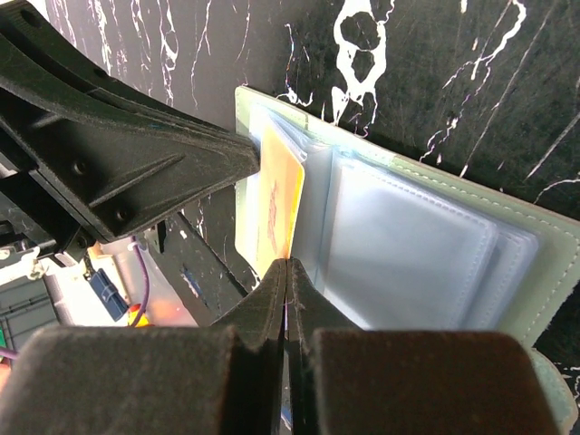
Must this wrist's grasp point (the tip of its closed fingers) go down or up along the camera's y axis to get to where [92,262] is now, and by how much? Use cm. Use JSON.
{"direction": "down", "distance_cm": 7.2}

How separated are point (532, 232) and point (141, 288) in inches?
22.99

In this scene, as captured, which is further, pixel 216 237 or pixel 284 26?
pixel 216 237

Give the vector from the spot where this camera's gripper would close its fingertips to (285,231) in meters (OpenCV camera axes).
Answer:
(-0.001, -0.015, 0.002)

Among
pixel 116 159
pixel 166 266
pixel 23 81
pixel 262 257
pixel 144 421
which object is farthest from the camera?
pixel 166 266

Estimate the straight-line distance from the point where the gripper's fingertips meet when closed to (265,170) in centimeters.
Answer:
4.8

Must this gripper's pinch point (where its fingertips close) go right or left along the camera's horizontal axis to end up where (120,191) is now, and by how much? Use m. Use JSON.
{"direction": "left", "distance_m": 0.079}

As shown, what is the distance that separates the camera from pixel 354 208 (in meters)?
0.134

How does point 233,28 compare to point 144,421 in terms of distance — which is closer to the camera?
point 144,421

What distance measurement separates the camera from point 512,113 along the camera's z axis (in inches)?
3.59

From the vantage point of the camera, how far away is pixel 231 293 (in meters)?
0.287

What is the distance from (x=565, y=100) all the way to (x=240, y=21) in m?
0.137

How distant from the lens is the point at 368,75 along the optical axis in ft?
0.398

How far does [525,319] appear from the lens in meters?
0.101

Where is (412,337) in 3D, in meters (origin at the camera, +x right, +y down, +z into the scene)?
(0.011, 0.011, 0.033)

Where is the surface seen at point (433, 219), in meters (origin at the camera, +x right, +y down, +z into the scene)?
(0.045, 0.000, 0.111)

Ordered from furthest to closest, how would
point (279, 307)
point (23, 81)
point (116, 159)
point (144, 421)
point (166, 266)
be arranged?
point (166, 266) > point (116, 159) > point (23, 81) > point (279, 307) > point (144, 421)

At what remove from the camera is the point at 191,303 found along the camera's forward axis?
0.374m

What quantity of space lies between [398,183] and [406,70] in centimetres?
3.5

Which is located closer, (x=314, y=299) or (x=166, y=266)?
(x=314, y=299)

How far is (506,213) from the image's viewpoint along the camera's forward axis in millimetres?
98

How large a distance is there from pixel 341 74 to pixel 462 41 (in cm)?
4.5

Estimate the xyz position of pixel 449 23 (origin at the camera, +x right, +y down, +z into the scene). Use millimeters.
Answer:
(44, -54, 96)

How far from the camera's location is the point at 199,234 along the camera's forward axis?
294mm

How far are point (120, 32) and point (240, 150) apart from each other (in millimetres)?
208

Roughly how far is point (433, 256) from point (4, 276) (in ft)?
4.901

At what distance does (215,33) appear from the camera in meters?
0.185
